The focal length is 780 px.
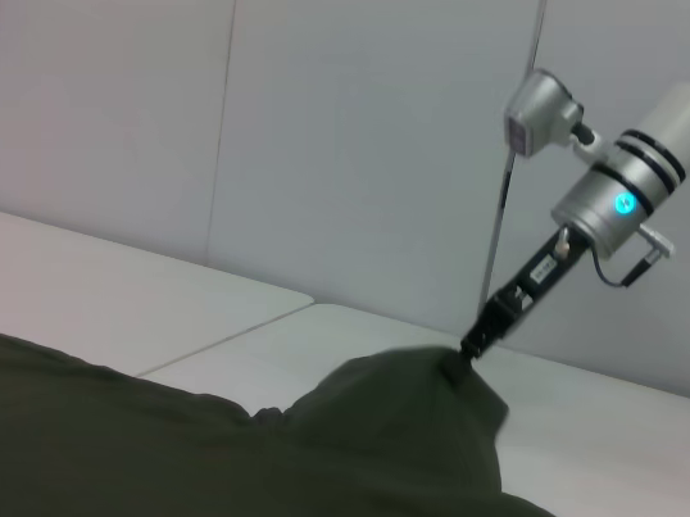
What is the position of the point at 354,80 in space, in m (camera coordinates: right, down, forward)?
(0.011, -0.200, 0.875)

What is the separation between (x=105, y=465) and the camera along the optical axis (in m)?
0.48

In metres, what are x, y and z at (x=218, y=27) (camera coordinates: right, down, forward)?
(-0.150, -0.275, 0.937)

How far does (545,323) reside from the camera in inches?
32.71

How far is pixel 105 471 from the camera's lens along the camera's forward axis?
1.560 ft

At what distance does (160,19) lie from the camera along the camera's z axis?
96.7 cm

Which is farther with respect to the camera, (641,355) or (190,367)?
(641,355)

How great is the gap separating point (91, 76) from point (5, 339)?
1.594 ft

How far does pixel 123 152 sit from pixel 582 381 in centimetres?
63.2

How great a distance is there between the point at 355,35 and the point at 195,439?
0.51m

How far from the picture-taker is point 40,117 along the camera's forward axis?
1.07m

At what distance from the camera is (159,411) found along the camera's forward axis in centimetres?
55.8

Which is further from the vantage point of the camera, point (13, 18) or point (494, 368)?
point (13, 18)

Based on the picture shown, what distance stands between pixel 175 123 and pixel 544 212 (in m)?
0.47

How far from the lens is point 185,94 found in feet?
3.18

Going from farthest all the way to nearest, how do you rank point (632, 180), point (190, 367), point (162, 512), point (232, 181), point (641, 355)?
point (232, 181), point (641, 355), point (190, 367), point (632, 180), point (162, 512)

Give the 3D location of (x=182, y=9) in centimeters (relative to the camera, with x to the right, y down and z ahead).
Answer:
(-19.6, -30.1, 95.3)

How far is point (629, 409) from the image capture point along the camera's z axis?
725 mm

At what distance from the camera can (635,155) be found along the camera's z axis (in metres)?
0.56

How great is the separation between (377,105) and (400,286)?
0.674 ft

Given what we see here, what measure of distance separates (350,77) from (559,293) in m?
0.33

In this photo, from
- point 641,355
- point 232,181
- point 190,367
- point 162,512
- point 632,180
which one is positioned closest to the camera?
point 162,512

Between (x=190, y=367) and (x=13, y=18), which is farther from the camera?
(x=13, y=18)
